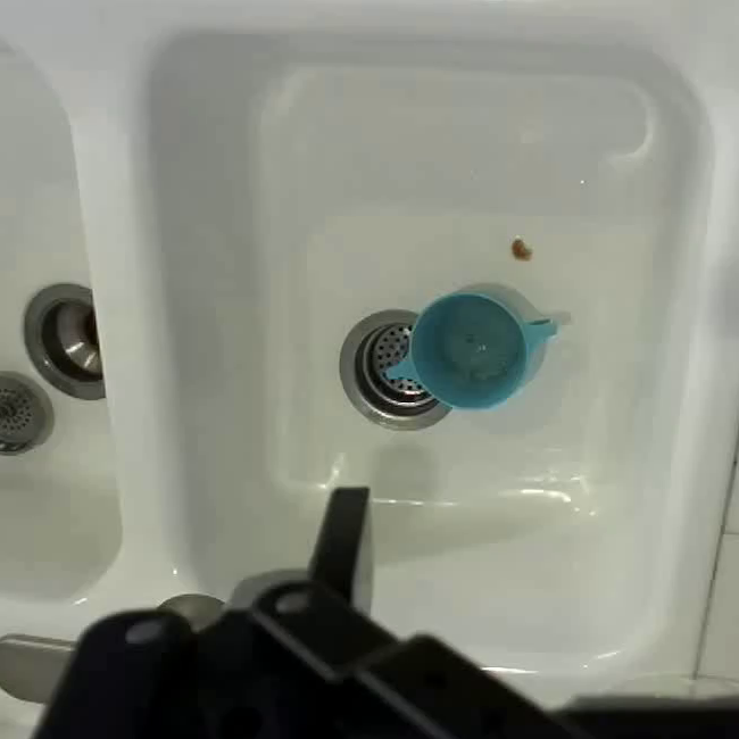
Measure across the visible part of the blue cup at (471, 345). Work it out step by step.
Physical span ≈ 10.6 cm
Opposite edges: (417, 315), (531, 378)
Apparent span = √((531 - 417)² + (378 - 315)²) = 130 px
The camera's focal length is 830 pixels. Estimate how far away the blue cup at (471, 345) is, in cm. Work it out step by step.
Distance = focal length × physical span / apparent span = 830 × 10.6 / 130 = 67.7 cm
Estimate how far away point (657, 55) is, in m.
0.457
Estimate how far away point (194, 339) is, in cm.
63.8
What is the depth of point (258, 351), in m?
0.740
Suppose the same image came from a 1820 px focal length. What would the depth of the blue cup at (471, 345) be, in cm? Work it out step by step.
Distance = focal length × physical span / apparent span = 1820 × 10.6 / 130 = 148.4 cm
